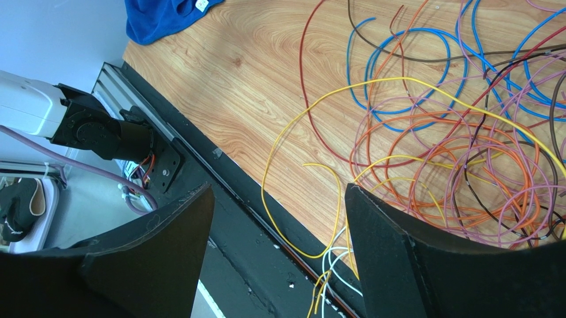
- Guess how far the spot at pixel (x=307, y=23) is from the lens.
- Around 34.6 cm.
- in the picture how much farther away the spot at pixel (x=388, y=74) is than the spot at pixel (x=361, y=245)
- Around 16.5 cm.
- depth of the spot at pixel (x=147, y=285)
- Around 7.7 cm.
